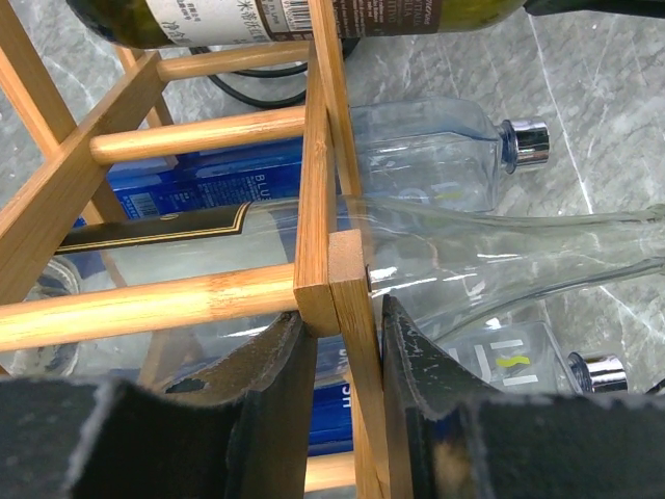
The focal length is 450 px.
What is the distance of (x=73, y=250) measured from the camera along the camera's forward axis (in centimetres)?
17.1

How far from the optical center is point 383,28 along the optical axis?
201 mm

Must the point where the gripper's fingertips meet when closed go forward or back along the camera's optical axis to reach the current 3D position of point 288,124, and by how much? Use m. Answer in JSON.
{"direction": "forward", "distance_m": 0.045}

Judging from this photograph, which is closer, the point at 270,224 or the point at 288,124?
the point at 270,224

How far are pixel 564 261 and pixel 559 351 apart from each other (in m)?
0.088

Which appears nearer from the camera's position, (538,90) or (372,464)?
(372,464)

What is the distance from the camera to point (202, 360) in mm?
193

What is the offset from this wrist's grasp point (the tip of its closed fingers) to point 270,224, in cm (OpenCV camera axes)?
(-2.9, -2.8, 1.8)

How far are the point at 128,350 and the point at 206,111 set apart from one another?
0.789ft

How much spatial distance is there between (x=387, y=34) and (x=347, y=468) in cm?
19.1

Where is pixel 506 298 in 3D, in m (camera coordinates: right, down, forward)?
(0.076, 0.022, 0.191)

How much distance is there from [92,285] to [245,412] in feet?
0.461

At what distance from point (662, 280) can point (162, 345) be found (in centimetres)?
35.1

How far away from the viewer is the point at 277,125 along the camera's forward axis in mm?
195

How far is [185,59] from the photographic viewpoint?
0.276m

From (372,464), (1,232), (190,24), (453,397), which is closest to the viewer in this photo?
(453,397)

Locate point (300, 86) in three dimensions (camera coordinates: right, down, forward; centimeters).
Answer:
(-2.5, -13.1, 36.6)

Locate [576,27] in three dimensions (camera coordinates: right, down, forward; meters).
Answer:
(0.199, -0.181, 0.348)

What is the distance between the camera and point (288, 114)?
7.65 inches

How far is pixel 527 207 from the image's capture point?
0.339 metres

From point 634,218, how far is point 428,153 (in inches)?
4.30

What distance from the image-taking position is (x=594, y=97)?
0.341m

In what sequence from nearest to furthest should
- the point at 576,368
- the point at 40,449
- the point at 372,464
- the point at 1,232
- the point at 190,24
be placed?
the point at 40,449
the point at 1,232
the point at 372,464
the point at 190,24
the point at 576,368

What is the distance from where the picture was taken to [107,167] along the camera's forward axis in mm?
207

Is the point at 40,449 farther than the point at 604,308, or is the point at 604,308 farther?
the point at 604,308

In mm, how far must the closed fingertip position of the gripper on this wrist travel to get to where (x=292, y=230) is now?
37

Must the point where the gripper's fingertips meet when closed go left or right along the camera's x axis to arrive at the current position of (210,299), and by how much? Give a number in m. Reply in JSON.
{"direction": "left", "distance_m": 0.038}
